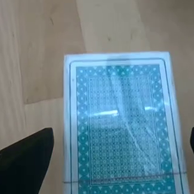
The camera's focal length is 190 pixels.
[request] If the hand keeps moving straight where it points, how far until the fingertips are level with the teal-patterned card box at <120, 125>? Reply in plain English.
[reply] Something like 1.6 centimeters.
